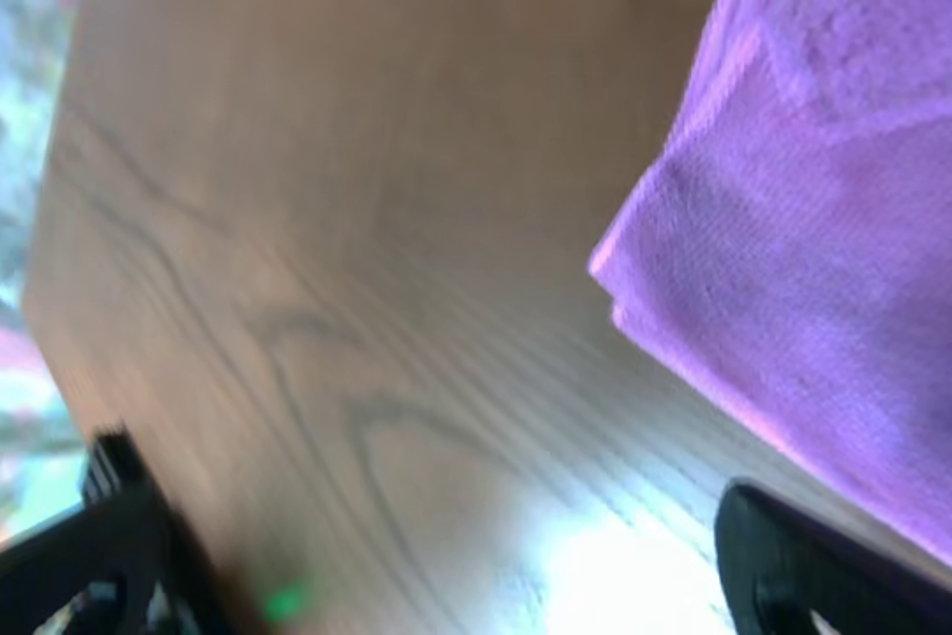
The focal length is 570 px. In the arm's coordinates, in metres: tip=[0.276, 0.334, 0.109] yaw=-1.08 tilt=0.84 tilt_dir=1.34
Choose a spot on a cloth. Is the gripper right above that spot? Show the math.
Cloth: at (795, 263)
Spot straight below the gripper: (659, 450)
Offset right in the picture ≈ 0.044 m
Offset up in the picture ≈ 0.049 m
Picture right, in the arm's axes = (cos(yaw), sin(yaw)) = (cos(-1.08), sin(-1.08)) = (0.471, -0.882)
Picture up, in the arm's axes = (-sin(yaw), cos(yaw)) = (0.882, 0.471)
Move = offset right × picture right + offset up × picture up = 0.044 × (0.471, -0.882) + 0.049 × (0.882, 0.471) = (0.064, -0.016) m
New position = tip + move = (0.276, 0.334) + (0.064, -0.016) = (0.340, 0.318) m
Length of the move = √(0.064² + (-0.016)²) = 0.066 m
Lined up (within 0.02 m)? 0.066 ≥ 0.02, so no
